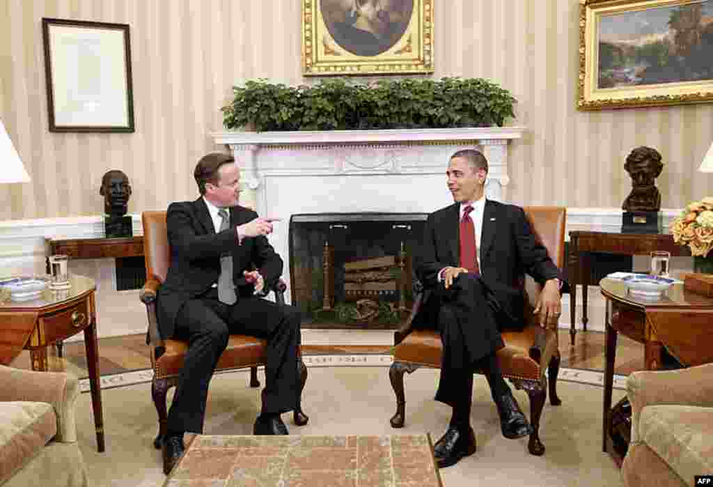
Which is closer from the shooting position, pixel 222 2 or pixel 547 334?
pixel 547 334

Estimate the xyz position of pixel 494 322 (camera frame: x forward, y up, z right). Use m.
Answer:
(3.03, -0.36, 0.63)

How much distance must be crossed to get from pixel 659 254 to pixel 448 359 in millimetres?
1074

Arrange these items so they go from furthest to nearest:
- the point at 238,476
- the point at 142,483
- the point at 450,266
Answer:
the point at 450,266 → the point at 142,483 → the point at 238,476

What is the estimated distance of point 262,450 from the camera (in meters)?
2.11

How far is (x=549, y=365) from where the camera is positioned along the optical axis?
357 cm

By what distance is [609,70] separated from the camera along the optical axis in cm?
527

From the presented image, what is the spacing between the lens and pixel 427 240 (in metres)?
3.48

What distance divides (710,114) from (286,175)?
10.9ft

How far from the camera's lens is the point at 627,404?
3.08 metres

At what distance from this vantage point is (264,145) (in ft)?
17.6

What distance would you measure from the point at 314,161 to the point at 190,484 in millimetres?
3812

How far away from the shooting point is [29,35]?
5.22 metres

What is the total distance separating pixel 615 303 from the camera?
2879mm

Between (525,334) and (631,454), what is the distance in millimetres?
1068

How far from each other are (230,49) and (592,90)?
9.90 feet

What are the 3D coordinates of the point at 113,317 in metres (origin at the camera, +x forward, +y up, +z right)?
(5.46, -0.61, -2.00)

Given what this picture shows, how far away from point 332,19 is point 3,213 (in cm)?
308

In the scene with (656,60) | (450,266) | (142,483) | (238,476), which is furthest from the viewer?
(656,60)

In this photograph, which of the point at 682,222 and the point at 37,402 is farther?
the point at 682,222

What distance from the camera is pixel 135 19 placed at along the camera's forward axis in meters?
5.52

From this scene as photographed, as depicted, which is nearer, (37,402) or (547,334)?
(37,402)

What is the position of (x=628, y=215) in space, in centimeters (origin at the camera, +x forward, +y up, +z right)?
(481, 20, 197)
